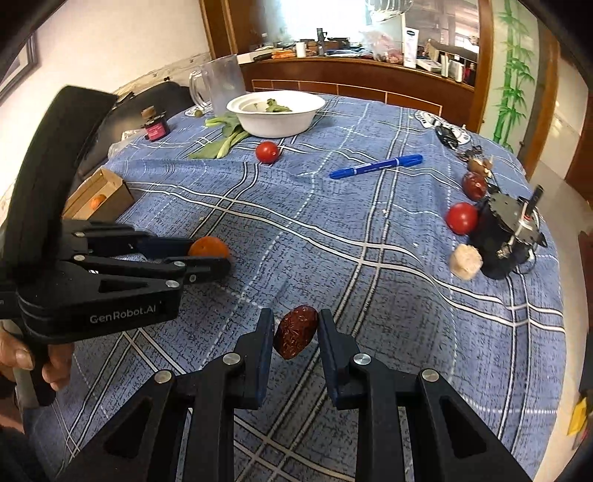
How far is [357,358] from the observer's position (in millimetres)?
78

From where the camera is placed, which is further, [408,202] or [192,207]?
[192,207]

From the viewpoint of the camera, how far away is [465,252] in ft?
0.47

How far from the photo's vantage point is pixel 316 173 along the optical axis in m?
0.23

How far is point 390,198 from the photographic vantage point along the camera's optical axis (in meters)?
0.20

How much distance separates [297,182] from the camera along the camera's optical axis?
0.23m

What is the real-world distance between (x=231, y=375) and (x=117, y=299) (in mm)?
54

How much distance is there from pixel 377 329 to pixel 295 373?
5.9 cm

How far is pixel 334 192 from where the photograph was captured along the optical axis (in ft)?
0.70

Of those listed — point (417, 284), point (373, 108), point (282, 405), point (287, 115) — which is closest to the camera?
point (282, 405)

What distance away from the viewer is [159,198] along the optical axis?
257mm

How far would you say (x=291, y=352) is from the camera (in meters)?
0.11

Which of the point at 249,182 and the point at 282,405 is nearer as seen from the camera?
the point at 282,405

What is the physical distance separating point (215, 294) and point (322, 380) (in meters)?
0.10

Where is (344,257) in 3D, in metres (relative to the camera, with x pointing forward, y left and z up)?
(0.171, -0.039, -0.001)

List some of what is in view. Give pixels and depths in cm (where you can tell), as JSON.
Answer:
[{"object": "brown cardboard tray", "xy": [97, 195]}, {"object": "wrinkled dark-red jujube", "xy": [295, 331], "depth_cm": 11.0}]

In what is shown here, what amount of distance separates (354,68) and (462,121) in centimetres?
42.5

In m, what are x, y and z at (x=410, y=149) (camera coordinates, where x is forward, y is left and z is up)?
(0.264, -0.165, 0.149)
